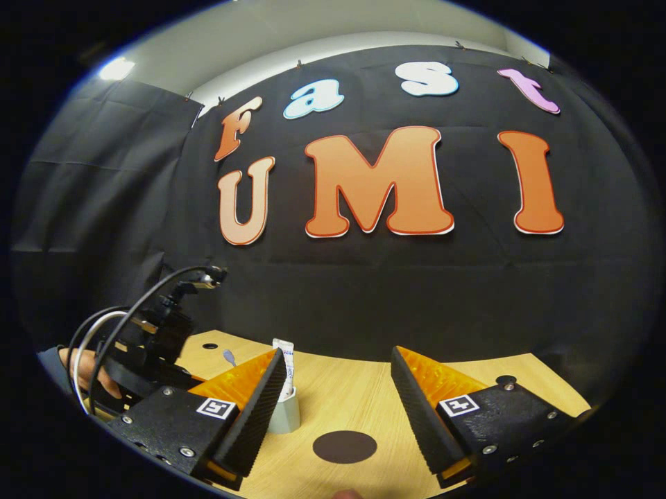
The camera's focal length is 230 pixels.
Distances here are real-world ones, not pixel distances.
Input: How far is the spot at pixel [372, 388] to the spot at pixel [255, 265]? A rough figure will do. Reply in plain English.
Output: My estimate is 51 cm.
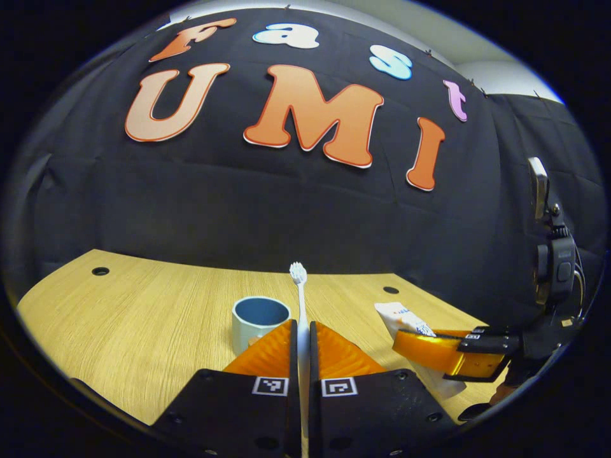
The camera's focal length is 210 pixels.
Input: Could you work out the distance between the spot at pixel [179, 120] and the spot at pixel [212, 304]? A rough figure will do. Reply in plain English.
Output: 56 cm or so.
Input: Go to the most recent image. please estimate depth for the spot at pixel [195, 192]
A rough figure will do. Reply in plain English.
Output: Looks like 49 cm.
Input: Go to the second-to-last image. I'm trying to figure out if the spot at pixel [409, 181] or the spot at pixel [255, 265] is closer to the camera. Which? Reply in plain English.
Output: Looks like the spot at pixel [409, 181].
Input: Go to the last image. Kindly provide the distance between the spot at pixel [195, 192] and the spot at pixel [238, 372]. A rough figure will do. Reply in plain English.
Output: Straight line: 53 cm.
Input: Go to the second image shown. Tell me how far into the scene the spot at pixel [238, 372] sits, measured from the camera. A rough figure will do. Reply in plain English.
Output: The spot at pixel [238, 372] sits about 7 cm away.
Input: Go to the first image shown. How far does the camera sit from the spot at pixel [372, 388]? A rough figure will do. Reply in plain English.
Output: 38 cm, roughly.
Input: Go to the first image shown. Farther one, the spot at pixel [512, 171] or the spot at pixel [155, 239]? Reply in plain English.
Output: The spot at pixel [155, 239] lies farther out.
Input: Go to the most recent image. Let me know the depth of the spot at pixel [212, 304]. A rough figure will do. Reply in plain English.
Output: Roughly 39 cm.
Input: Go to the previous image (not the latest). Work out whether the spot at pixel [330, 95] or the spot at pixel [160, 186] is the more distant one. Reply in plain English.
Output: My answer is the spot at pixel [160, 186].
